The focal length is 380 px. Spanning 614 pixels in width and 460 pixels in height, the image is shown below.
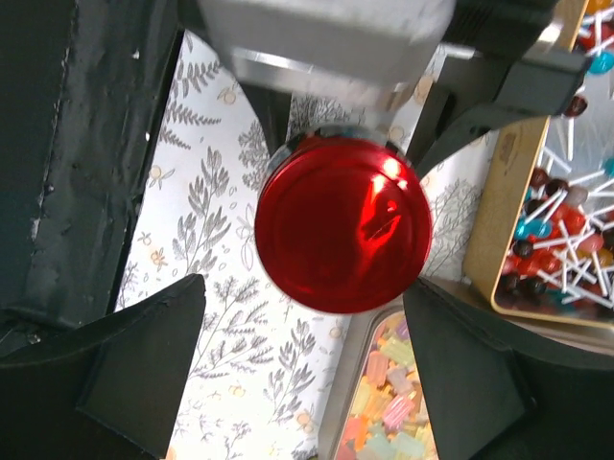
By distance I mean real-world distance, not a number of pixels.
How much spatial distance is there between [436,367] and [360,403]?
0.677 feet

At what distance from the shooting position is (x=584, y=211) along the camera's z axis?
0.252 metres

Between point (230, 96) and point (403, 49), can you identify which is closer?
point (403, 49)

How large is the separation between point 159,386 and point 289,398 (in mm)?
230

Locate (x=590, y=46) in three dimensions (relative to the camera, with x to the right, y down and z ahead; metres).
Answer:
(0.163, -0.108, 0.214)

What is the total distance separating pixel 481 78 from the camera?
0.425 feet

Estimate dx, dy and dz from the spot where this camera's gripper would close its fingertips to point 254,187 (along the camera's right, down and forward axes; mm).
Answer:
(-35, -52, 111)

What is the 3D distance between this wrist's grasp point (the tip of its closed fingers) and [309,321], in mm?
150

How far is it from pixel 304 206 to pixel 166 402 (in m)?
0.074

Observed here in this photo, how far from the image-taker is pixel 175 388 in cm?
11.8

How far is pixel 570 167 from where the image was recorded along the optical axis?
248mm

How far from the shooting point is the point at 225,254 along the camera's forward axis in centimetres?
27.7

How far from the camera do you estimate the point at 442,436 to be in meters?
0.109

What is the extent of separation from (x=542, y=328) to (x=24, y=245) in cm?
36.3

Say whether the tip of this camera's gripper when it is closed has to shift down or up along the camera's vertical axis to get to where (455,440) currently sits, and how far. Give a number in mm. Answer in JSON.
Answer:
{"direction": "down", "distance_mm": 36}

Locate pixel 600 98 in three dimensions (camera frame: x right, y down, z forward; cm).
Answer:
(18.5, -8.6, 23.5)

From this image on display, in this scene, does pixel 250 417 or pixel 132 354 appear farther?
pixel 250 417

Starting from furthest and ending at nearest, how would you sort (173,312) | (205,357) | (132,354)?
(205,357) → (173,312) → (132,354)

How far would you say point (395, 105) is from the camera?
0.075 meters

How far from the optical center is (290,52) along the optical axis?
0.212 feet

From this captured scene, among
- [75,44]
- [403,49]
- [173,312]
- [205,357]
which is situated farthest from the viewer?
[205,357]

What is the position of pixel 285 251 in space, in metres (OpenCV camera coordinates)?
(-0.008, 0.006, 0.134)

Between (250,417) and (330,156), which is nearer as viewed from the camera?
(330,156)

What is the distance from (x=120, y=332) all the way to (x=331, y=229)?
72mm

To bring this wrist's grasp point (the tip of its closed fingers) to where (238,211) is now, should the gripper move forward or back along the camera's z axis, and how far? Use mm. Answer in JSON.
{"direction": "forward", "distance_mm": 117}

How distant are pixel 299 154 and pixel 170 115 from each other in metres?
0.159

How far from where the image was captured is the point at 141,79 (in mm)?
243
